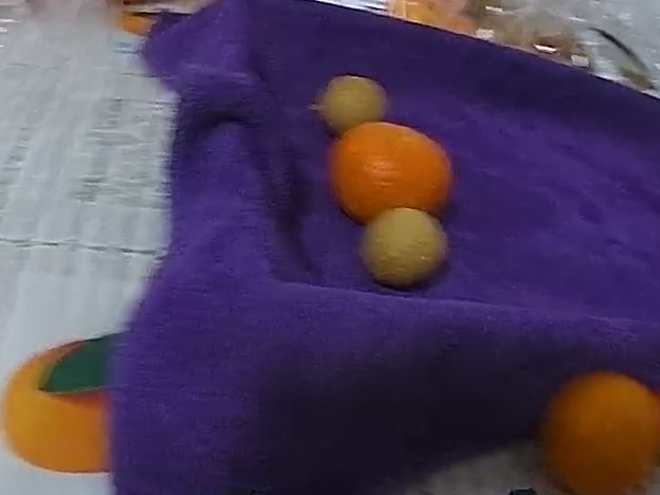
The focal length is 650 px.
required jaw opening for the small tan longan at <401, 249> ... 2.6 cm
the large orange at <601, 435> observed depth ... 16.0 cm
the purple cloth at <266, 367> vs the small tan longan at <401, 249> closest ... the purple cloth
